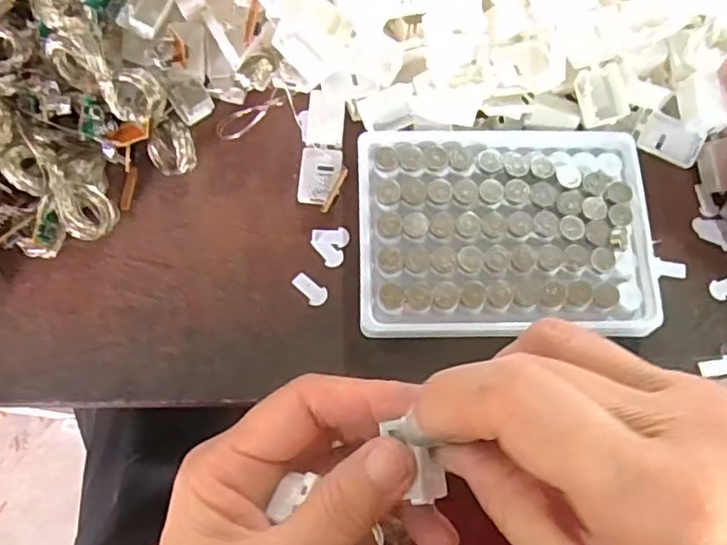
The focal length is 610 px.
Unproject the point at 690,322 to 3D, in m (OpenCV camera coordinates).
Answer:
(0.152, 0.023, 0.284)

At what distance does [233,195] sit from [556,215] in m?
0.15

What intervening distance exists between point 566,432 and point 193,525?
0.12m

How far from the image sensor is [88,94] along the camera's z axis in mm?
274

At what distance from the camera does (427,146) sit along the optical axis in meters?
0.29

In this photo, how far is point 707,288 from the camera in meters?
0.29

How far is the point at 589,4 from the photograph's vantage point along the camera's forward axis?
0.28 meters

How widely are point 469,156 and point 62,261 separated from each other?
0.20 m

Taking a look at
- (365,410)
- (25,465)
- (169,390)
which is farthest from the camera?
(25,465)

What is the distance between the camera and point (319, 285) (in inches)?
11.15

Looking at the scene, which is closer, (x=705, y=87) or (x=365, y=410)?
(x=365, y=410)

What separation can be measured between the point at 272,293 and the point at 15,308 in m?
0.12

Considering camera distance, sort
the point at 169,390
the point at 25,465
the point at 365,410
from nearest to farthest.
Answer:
the point at 365,410, the point at 169,390, the point at 25,465

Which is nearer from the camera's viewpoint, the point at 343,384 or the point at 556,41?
the point at 343,384

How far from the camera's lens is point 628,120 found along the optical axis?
30.2 centimetres

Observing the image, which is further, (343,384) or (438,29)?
(438,29)

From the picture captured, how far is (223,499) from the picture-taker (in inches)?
7.62

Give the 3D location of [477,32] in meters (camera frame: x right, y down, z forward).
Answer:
(0.053, -0.112, 0.287)

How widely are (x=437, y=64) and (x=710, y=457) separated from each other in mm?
212

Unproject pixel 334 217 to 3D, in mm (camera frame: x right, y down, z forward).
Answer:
(-14, -26, 293)

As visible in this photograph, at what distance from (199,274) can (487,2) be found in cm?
18.3

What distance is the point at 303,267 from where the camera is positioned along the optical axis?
285 millimetres

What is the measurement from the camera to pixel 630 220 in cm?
27.6
